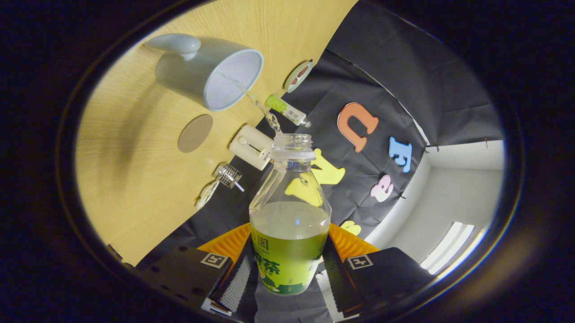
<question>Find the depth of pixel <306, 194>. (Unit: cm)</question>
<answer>Roughly 9.1 centimeters from the viewpoint.</answer>
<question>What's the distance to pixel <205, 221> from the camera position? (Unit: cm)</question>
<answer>Somewhere near 80.6 centimeters.</answer>
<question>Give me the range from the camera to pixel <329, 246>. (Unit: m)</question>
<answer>Somewhere near 0.090 meters.</answer>
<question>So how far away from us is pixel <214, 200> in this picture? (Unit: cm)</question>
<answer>Approximately 79.8 centimeters.</answer>
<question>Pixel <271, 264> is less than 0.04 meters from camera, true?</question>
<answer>no</answer>
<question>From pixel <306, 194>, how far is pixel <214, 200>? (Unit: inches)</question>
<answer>Roughly 35.4 inches.</answer>
